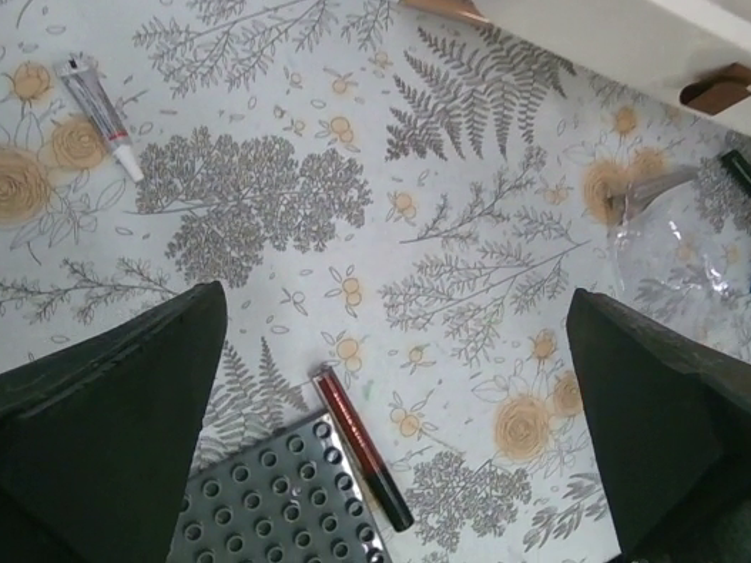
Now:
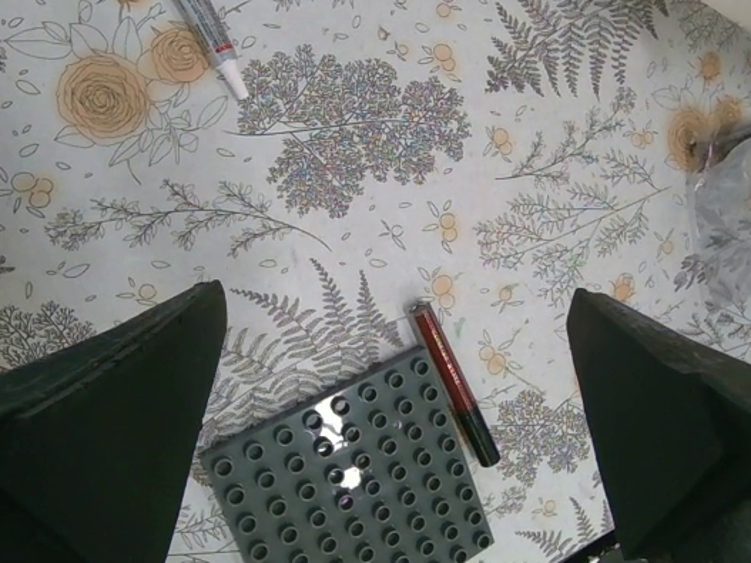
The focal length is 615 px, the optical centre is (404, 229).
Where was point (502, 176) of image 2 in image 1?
[407, 239]
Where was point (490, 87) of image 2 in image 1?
[391, 155]
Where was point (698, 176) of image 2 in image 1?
[619, 228]
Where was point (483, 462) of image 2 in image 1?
[397, 527]
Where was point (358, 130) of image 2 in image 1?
[256, 203]
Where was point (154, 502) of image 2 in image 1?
on the gripper
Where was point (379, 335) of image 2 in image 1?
[283, 400]
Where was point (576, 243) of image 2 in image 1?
[490, 301]
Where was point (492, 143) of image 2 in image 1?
[395, 208]
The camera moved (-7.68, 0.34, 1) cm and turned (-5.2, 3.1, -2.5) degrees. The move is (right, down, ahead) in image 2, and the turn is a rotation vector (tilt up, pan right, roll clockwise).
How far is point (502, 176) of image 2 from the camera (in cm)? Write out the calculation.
In image 1: (407, 239)
Lens distortion: small
With the camera's turn undone = (407, 239) rotated by (5.2, -3.1, 2.5) degrees = (374, 182)
Shift in x = 374 - 502 = -128 px
Pixels from centre = 374 - 404 = -30 px
Depth = (focal length * move right - pixels from centre * move ahead) / shift = (615 * (-7.68) - (-30) * 1) / (-128) = (-4723.2 - (-30)) / (-128) = -4693.2 / (-128) = 36.7 cm
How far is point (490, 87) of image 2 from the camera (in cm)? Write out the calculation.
In image 1: (391, 155)
Lens distortion: small
With the camera's turn undone = (391, 155) rotated by (5.2, -3.1, 2.5) degrees = (362, 96)
Shift in x = 362 - 490 = -128 px
Pixels from centre = 362 - 404 = -42 px
Depth = (focal length * move right - pixels from centre * move ahead) / shift = (615 * (-7.68) - (-42) * 1) / (-128) = (-4723.2 - (-42)) / (-128) = -4681.2 / (-128) = 36.6 cm
